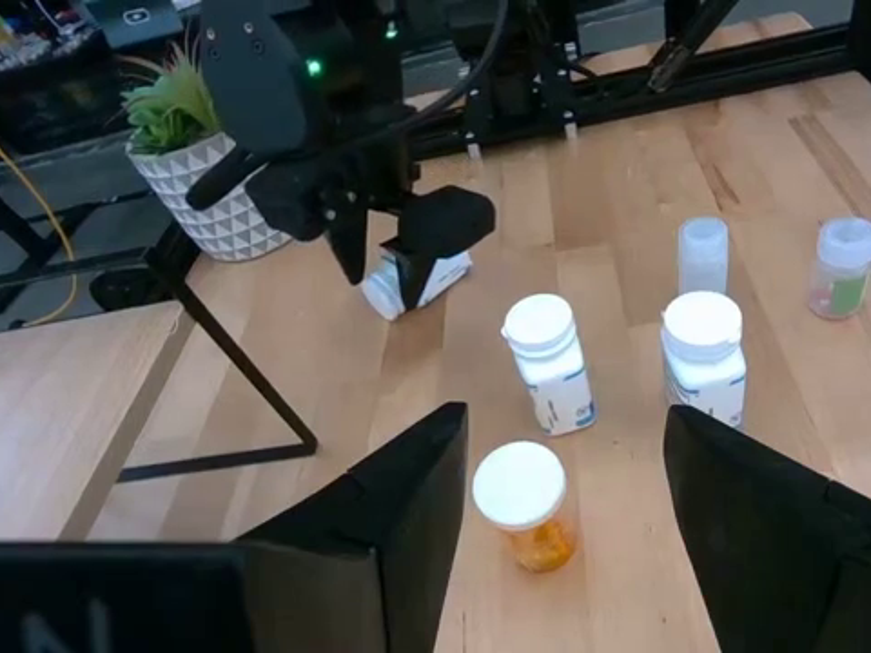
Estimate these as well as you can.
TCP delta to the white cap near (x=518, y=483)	Left by 1.0 cm / down by 11.1 cm / forward by 14.8 cm
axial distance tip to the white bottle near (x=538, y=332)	21.1 cm
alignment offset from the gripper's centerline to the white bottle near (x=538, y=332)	Right by 0.1 cm / down by 5.6 cm
